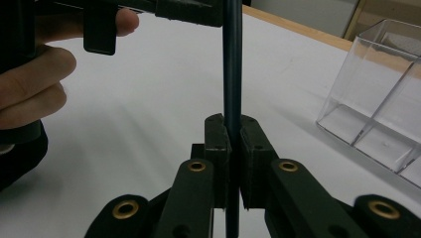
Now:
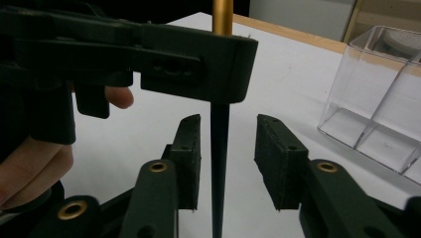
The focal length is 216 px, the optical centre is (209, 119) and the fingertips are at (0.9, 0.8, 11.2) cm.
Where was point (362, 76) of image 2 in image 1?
[368, 72]
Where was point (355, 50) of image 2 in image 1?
[363, 43]
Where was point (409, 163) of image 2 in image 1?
[406, 163]
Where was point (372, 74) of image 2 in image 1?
[378, 71]
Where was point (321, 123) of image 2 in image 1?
[320, 118]
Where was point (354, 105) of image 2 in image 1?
[355, 102]
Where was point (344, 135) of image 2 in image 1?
[342, 131]
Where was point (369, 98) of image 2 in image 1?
[371, 97]
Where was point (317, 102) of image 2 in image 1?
[317, 97]
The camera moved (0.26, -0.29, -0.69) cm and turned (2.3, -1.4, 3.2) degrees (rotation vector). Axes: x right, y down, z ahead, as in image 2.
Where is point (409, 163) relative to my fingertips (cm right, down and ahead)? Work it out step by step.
Match in image 1: (406, 163)
Lens distortion: small
Corrected for the turn = (406, 163) rotated by (-2.3, 1.4, -3.2) degrees = (420, 162)
Shift in x = 420 − 409 = 11 px
Pixels from centre = 420 − 209 = 211 px
Depth = (focal length × move right − pixels from centre × move ahead) / shift = (216 × 0.26 − 211 × (-0.69)) / 11 = (56.16 − (-145.59)) / 11 = 201.75 / 11 = 18.3 cm
Right of the camera ≈ 17.1 cm
Down from the camera ≈ 3.8 cm
From the fingertips = (right, down, depth) − fingertips = (17.1, 3.8, 18.3) − (0.9, 0.8, 11.2) = (16.2, 3.0, 7.1) cm
Between the fingers? no
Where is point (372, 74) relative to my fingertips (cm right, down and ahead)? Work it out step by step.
Match in image 1: (378, 71)
Lens distortion: small
Corrected for the turn = (378, 71) rotated by (-2.3, 1.4, -3.2) degrees = (382, 70)
Shift in x = 382 − 372 = 10 px
Pixels from centre = 382 − 209 = 173 px
Depth = (focal length × move right − pixels from centre × move ahead) / shift = (216 × 0.26 − 173 × (-0.69)) / 10 = (56.16 − (-119.37)) / 10 = 175.53 / 10 = 17.6 cm
Right of the camera ≈ 13.5 cm
Down from the camera ≈ -3.7 cm
From the fingertips = (right, down, depth) − fingertips = (13.5, -3.7, 17.6) − (0.9, 0.8, 11.2) = (12.6, -4.5, 6.4) cm
Between the fingers? no
